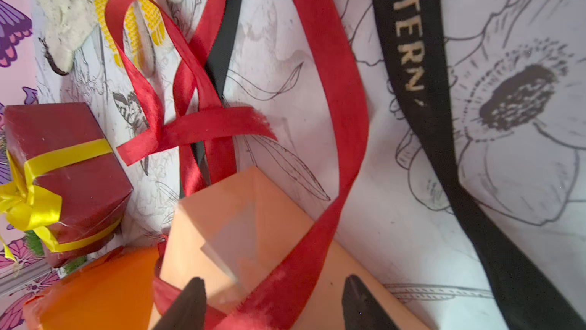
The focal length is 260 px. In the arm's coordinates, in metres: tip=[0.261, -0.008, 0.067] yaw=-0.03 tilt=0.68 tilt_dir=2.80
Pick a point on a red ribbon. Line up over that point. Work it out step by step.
Red ribbon: at (265, 315)
Spot straight below the gripper: (294, 270)
Error right in the image ≈ -0.005 m
Error up in the image ≈ -0.014 m
Image right, in the arm's axes = (cos(yaw), sin(yaw)) = (cos(-0.03), sin(-0.03)) = (1.000, -0.030)
Image up, in the arm's axes = (-sin(yaw), cos(yaw)) = (0.030, 1.000)
Move = error right × image right + error up × image up = -0.005 × (1.000, -0.030) + (-0.014) × (0.030, 1.000) = (-0.005, -0.014) m
New position = tip + move = (0.261, -0.008) + (-0.005, -0.014) = (0.256, -0.022) m
Distance to move = √((-0.005)² + (-0.014)²) = 0.015 m
Lined up before the move (within 0.02 m)? 0.015 < 0.02, so yes
